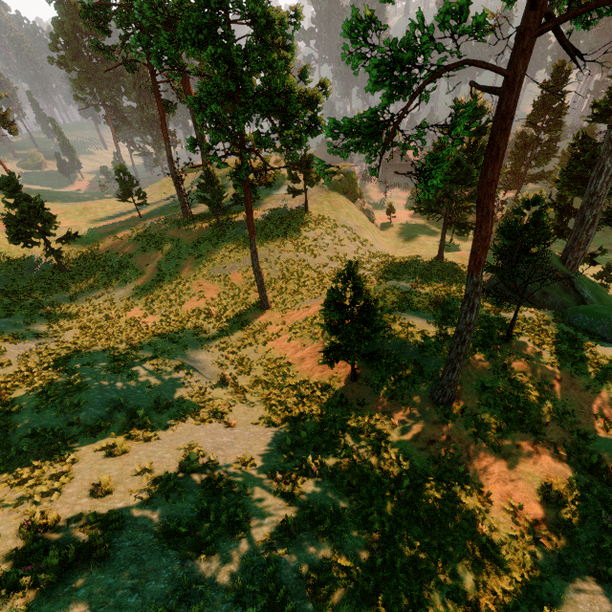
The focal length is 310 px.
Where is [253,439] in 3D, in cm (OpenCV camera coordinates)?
(-200, 511, 1172)

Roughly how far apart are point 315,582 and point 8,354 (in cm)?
1841

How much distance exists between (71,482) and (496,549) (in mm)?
11636

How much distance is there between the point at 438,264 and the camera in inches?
1356

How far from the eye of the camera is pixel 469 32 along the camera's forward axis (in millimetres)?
5652

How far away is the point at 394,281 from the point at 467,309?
46.5 feet

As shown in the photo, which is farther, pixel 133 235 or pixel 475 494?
pixel 133 235

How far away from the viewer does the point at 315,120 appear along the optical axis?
16203mm

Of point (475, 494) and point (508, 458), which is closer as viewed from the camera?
point (475, 494)

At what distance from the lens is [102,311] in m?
24.1

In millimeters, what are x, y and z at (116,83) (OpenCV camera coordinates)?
(-44314, -51904, 71438)

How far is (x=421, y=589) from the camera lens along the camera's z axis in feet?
23.1

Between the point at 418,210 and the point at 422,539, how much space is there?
29.1 metres

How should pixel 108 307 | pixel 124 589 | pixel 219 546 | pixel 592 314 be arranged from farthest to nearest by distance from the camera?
pixel 108 307 > pixel 592 314 > pixel 219 546 > pixel 124 589

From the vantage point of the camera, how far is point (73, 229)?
36344 mm

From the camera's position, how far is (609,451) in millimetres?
10164

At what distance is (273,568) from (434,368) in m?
9.95

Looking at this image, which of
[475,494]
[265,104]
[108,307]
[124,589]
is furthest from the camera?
[108,307]

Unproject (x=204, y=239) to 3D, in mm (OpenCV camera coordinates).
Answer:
(-10135, -6614, 30453)

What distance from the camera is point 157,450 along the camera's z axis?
10.1 metres

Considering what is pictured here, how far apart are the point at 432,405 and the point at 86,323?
76.5 feet

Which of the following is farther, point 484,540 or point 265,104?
point 265,104

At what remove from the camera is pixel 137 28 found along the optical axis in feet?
83.5
